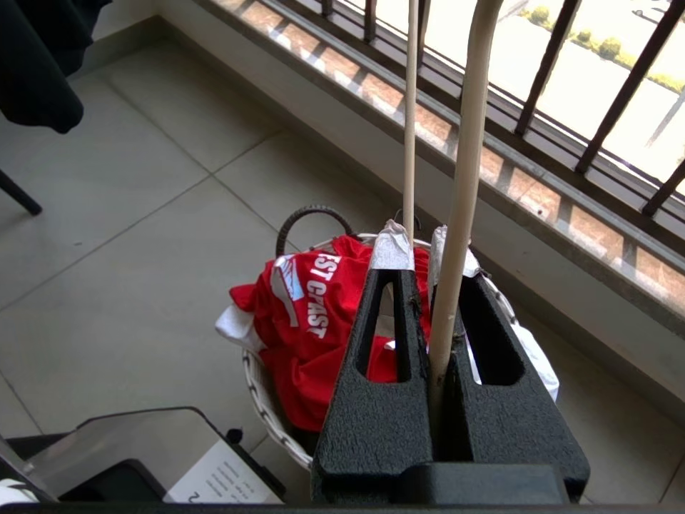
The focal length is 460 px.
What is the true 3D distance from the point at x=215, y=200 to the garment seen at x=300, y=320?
0.709 metres

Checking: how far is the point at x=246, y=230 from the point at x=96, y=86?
0.706 metres

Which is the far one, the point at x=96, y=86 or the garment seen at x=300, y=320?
the point at x=96, y=86

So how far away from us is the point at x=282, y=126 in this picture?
1.278 metres

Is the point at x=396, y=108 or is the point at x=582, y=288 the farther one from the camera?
the point at x=396, y=108

